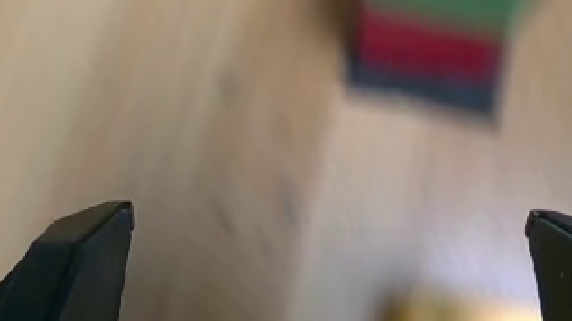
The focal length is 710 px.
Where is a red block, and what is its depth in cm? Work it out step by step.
Pixel: (396, 42)
Edge pixels: (359, 34), (499, 68)
Size in pixels = √((499 - 359)² + (68 - 34)²) = 144 px
Actual size ≈ 4.5 cm
Distance from the camera = focal length · actual size / size in pixels = 710 · 4.5 / 144 = 22.2 cm
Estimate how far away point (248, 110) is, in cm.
22.0
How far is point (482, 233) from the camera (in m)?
0.208
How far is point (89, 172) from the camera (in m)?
0.218
